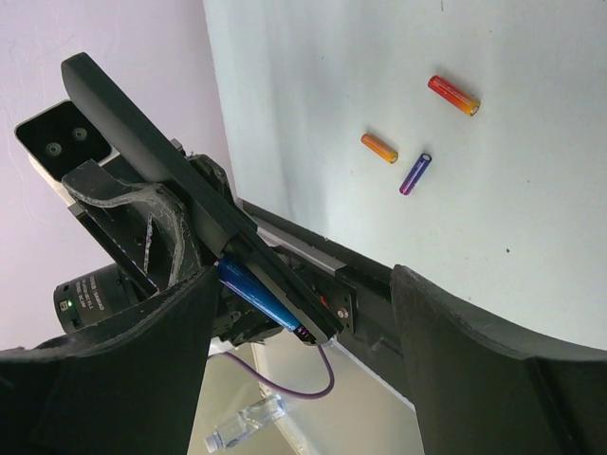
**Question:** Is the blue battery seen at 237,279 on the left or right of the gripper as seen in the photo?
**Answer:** Left.

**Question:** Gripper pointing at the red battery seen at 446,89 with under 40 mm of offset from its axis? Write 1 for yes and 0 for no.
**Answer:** 0

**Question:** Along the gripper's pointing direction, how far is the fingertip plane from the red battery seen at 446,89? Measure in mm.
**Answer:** 167 mm.

